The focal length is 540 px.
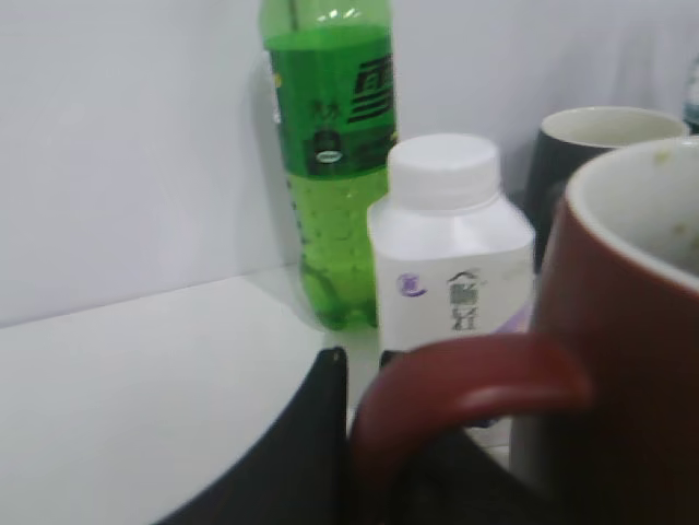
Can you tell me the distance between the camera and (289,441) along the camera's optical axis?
8.0cm

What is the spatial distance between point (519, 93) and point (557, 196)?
0.127 m

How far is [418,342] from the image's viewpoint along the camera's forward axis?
20.7 centimetres

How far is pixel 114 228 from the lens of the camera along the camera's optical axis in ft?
1.068

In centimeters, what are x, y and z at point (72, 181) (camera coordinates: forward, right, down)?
(30.8, -15.7, -3.6)

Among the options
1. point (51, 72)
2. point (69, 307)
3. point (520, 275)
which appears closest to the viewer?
point (520, 275)

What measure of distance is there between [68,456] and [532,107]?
0.352 m

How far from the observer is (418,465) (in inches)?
2.91

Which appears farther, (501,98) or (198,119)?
(501,98)

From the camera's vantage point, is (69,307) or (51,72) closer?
(51,72)

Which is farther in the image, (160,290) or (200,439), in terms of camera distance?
(160,290)

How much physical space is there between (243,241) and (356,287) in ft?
0.338

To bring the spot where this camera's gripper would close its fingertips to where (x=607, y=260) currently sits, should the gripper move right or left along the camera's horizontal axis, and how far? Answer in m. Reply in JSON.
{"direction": "right", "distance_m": 0.030}

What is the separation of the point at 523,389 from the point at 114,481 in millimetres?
210

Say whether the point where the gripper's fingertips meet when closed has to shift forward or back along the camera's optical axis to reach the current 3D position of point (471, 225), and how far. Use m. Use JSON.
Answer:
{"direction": "forward", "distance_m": 0.071}

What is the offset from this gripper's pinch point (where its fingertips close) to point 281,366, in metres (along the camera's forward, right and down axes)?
(0.157, -0.038, 0.028)

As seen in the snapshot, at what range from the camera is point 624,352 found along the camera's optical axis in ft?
0.222

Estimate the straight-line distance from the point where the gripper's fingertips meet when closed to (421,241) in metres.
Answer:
0.084

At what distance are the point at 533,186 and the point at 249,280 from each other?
0.602ft

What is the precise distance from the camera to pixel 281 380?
26.9 centimetres

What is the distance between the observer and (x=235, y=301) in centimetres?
33.0

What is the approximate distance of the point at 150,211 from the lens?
328mm

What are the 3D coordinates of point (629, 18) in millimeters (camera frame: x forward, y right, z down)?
(381, 197, -159)

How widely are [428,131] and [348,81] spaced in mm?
146

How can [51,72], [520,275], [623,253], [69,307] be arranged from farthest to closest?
[69,307] → [51,72] → [520,275] → [623,253]

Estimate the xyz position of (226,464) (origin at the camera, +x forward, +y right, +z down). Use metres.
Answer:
(0.228, -0.052, 0.092)

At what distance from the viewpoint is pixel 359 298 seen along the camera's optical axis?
0.966 feet
